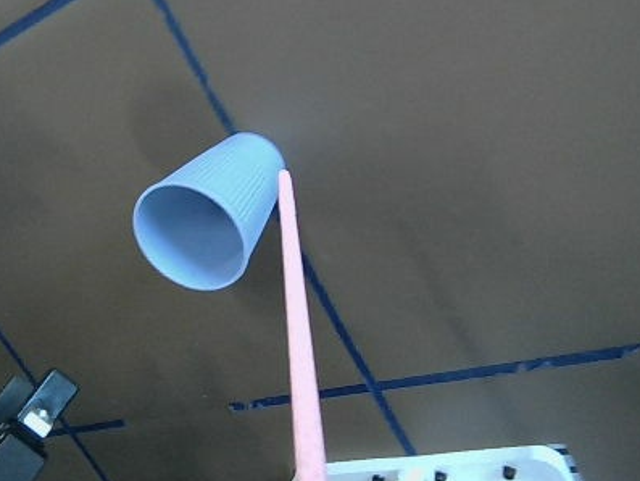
(1) Of the surface at (316,315) and the surface at (247,73), which is a longer way from the camera?
Solution: The surface at (316,315)
(2) Of the surface at (444,470) and the surface at (495,105), which is a longer way from the camera?
Solution: The surface at (444,470)
(3) What's the straight distance from the surface at (397,302) over to the surface at (495,105)? Roughly is fine.
Solution: 18 centimetres
(4) What is the depth value of the surface at (397,302)? Roughly is fine.
Solution: 59 centimetres
